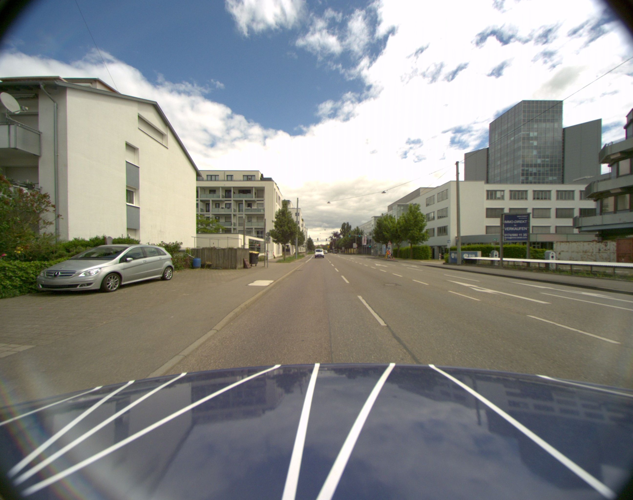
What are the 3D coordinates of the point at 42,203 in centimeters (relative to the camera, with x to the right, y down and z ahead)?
(-902, -162, 729)

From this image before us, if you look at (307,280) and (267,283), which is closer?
(267,283)

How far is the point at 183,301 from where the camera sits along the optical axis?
6.79 meters

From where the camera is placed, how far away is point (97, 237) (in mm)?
12100

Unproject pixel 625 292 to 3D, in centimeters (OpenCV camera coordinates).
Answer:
(1122, 144, 810)

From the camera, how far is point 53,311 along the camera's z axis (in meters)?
5.48

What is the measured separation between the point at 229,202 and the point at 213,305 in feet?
149

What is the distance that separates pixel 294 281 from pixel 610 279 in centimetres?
1507

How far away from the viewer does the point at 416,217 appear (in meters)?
34.9

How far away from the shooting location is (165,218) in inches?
691

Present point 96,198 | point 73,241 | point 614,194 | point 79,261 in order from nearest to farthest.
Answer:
point 79,261 < point 73,241 < point 96,198 < point 614,194

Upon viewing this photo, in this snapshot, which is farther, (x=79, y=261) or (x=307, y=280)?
(x=307, y=280)

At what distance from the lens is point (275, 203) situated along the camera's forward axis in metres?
45.5

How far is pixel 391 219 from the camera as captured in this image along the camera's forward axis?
49374 millimetres

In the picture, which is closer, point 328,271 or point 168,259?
point 168,259

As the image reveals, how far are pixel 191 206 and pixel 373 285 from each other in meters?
19.2

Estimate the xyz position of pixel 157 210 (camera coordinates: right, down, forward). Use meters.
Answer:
(-11.96, -3.11, 16.55)

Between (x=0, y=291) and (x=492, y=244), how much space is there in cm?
4366

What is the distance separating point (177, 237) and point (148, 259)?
1067cm

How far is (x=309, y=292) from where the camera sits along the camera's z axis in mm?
8944

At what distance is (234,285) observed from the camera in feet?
31.7

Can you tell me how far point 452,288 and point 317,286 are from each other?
18.0 feet

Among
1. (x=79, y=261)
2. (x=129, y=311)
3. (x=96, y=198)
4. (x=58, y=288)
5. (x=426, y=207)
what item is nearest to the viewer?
(x=129, y=311)
